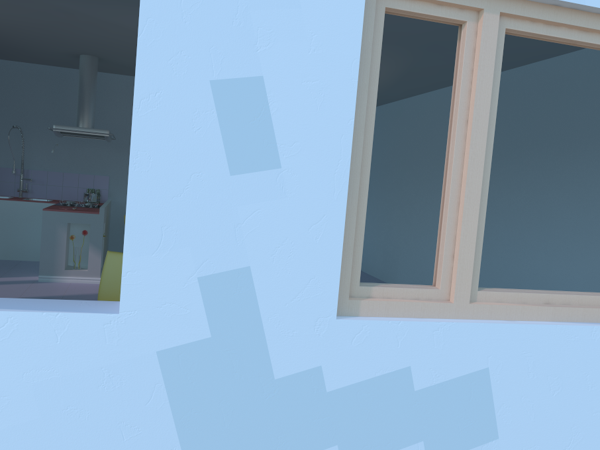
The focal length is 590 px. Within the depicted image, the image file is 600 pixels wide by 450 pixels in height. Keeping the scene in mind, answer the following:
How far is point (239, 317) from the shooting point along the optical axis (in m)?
2.03

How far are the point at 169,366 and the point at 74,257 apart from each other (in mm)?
4535

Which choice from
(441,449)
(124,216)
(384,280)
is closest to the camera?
(441,449)

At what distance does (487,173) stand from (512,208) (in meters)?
3.17

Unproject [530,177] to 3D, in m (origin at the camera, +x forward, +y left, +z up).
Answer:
(5.14, -2.00, 0.41)

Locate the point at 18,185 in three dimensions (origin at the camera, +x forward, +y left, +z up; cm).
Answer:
(763, 369, 52)

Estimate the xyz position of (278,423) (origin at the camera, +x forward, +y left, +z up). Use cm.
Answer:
(211, 8, -71)

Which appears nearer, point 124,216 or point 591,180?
point 591,180

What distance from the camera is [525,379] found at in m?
2.38

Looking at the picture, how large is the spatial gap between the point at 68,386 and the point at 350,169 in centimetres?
122

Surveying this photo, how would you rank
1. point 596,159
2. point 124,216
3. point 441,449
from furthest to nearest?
1. point 124,216
2. point 596,159
3. point 441,449

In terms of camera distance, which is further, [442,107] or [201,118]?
[442,107]

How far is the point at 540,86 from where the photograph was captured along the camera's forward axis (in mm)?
5268

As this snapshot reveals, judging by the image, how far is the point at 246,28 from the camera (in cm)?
196

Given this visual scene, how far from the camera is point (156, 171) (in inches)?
75.4

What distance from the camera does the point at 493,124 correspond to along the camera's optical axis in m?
2.33

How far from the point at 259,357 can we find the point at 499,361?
0.97m

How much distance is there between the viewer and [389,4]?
2.17m

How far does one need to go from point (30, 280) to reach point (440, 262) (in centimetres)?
497

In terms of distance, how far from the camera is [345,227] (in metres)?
2.17

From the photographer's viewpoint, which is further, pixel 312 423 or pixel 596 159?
pixel 596 159

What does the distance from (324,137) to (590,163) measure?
10.6 ft

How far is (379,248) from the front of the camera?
834 centimetres
